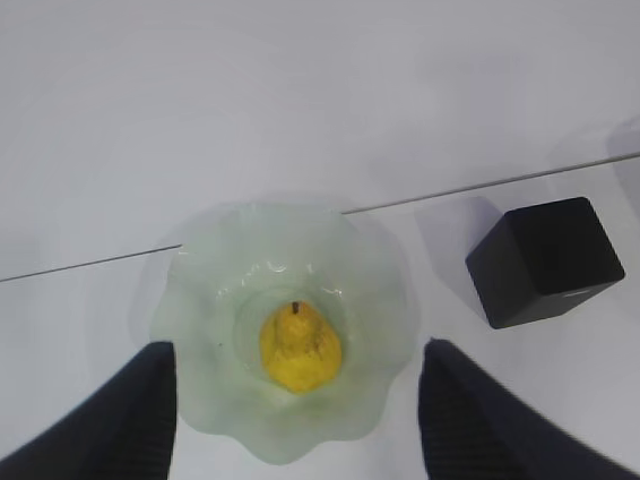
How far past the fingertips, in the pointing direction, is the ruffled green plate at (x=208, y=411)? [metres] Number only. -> 0.264
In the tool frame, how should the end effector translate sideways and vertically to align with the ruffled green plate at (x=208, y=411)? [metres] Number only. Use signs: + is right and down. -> [-0.067, 0.219]
